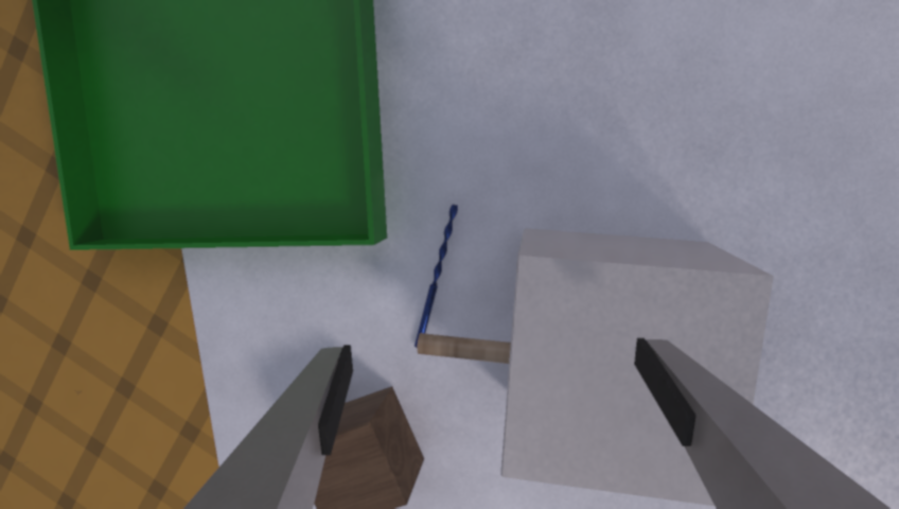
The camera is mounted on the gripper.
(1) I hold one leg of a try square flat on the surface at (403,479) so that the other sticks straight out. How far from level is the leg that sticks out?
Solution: 0°
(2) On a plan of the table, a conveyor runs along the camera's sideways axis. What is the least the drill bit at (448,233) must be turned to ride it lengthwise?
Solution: 75°
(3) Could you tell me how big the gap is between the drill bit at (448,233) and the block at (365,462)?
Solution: 1.9 cm
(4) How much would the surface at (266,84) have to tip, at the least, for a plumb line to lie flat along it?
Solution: 90°
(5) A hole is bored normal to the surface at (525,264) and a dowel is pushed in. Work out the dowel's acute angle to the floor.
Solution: 90°
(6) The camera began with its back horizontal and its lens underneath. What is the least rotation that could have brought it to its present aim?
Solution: 13°
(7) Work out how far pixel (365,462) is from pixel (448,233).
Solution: 8.4 cm
